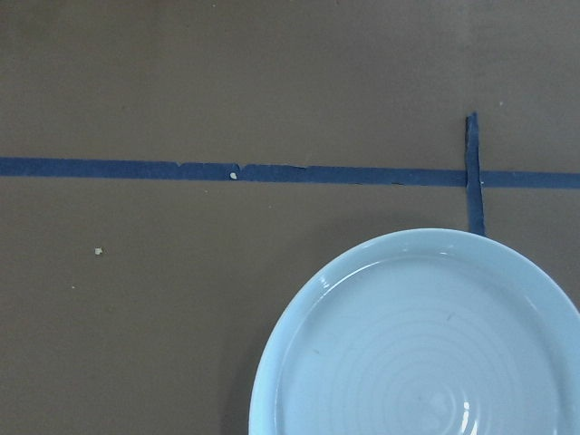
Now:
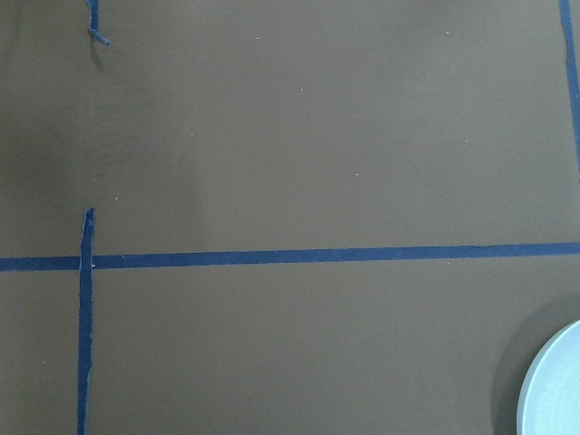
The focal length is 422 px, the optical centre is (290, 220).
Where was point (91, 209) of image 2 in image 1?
[474, 115]
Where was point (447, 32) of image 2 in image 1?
out of view
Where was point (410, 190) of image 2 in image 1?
out of view
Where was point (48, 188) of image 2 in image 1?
[424, 86]
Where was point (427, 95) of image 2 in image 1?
out of view
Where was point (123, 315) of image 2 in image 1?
[520, 245]
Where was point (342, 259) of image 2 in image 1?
out of view
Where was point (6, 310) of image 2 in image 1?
[386, 233]
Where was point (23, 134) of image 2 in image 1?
[390, 19]
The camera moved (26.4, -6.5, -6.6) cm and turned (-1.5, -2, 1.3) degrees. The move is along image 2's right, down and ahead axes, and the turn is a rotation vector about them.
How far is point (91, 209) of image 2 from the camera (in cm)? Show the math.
Same point in image 1: (474, 115)
Lens distortion: small
Corrected for the turn = (474, 115) rotated by (1.5, 2, -1.3) degrees = (491, 97)
Disparity in x = 491 - 91 = 400 px
Pixels from centre = 491 - 290 = 201 px
Depth = (focal length * move right - pixels from centre * move ahead) / disparity = (422 * 26.4 - 201 * (-6.6)) / 400 = (11140.8 - (-1326.6)) / 400 = 12467.4 / 400 = 31.2 cm
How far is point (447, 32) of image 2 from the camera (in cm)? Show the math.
Same point in image 1: out of view, so can't triangulate
Estimated depth: about 35.6 cm
